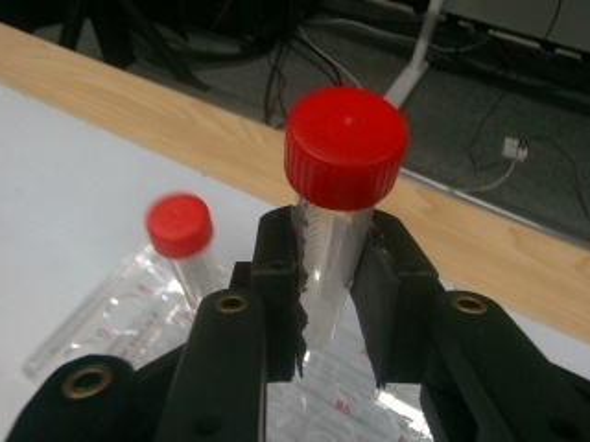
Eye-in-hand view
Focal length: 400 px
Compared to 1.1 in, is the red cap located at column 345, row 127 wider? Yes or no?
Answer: No
